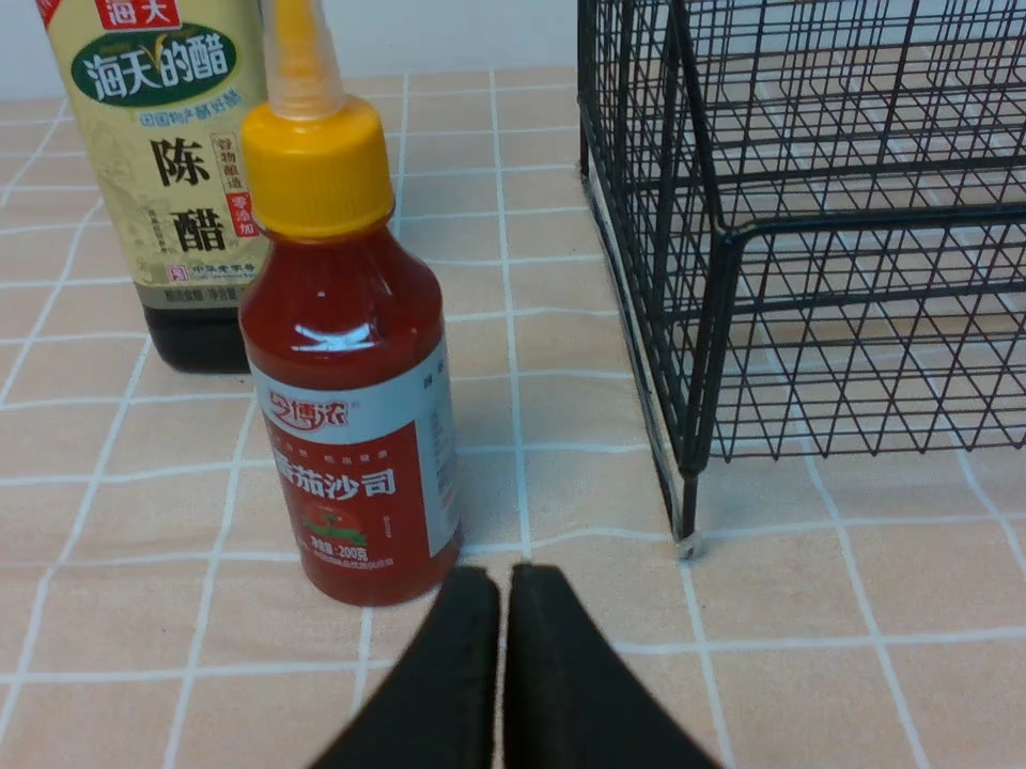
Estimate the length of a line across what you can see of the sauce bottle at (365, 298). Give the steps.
Real size ≈ 4.8 cm
Endpoints: (240, 311), (439, 291)
Apparent size = √((439 - 240)² + (311 - 291)²) = 200 px
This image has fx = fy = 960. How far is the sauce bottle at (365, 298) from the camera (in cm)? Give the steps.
Distance from the camera = focal length × real size / apparent size = 960 × 4.8 / 200 = 23.0 cm
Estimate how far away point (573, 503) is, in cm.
31.1
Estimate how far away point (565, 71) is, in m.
0.565
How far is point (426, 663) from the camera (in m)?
0.090
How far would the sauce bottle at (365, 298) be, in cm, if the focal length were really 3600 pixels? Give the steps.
Distance from the camera = focal length × real size / apparent size = 3600 × 4.8 / 200 = 86.4 cm
